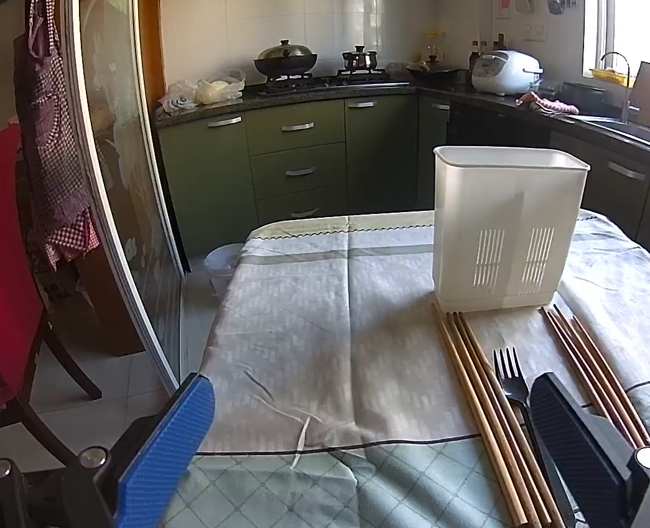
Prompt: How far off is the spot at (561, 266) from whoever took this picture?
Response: 34cm.

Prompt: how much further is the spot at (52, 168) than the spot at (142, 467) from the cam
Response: 79cm.

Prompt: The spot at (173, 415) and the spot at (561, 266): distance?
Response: 37cm.

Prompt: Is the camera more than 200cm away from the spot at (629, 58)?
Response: No.

